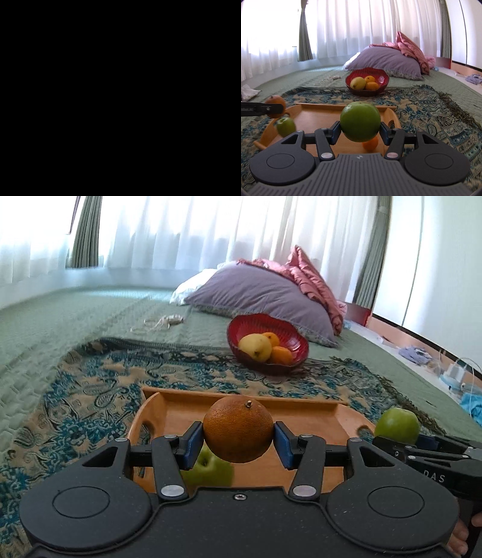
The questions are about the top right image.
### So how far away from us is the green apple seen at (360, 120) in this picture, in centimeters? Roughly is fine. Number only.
12

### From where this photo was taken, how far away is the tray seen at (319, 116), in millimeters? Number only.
347

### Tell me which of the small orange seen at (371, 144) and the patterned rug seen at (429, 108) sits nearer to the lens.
small orange

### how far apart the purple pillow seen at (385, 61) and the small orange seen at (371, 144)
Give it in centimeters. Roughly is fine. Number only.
76

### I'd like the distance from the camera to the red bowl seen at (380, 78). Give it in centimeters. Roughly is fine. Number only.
57

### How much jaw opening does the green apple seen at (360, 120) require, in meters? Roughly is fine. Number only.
0.05

